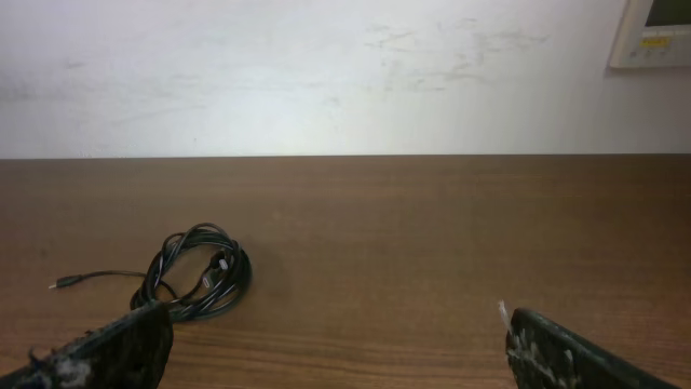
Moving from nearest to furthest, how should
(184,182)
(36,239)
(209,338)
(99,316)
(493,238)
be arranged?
1. (209,338)
2. (99,316)
3. (493,238)
4. (36,239)
5. (184,182)

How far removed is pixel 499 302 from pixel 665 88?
1.616 feet

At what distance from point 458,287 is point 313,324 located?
0.144 m

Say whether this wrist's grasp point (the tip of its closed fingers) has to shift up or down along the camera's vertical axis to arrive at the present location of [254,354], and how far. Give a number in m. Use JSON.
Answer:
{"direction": "down", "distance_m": 0.097}

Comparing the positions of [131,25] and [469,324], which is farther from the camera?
[131,25]

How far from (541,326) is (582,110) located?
0.619 meters

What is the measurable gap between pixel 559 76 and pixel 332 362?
1.782ft

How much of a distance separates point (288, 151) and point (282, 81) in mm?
126

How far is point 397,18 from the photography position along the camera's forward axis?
52.9cm

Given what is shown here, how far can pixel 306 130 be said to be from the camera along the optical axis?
2.042 feet

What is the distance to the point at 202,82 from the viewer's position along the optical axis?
596 mm

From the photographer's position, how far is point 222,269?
0.362 metres

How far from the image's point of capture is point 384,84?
0.576 meters

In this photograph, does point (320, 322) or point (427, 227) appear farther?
point (427, 227)

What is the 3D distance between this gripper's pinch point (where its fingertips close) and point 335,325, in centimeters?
22.7

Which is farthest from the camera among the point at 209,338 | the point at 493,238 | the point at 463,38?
the point at 463,38

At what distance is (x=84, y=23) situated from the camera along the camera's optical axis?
22.20 inches

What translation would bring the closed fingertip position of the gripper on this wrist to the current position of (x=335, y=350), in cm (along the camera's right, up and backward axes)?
(-0.6, -9.4, -19.0)

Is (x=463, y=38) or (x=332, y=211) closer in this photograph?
(x=332, y=211)

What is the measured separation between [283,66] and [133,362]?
1.823 ft

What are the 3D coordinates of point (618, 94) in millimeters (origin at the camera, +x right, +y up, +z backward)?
(437, 156, -549)

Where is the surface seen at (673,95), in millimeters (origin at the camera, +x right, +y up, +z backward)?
(516, 152, -542)

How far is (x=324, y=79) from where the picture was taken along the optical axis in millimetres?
580

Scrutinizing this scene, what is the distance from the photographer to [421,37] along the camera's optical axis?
1.765ft

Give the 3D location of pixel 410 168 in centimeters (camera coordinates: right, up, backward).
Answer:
(11.3, 4.2, -58.0)

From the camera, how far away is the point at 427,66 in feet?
1.828

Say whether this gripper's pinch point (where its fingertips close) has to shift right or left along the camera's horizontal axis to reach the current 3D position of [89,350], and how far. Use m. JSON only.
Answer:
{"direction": "left", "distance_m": 0.048}
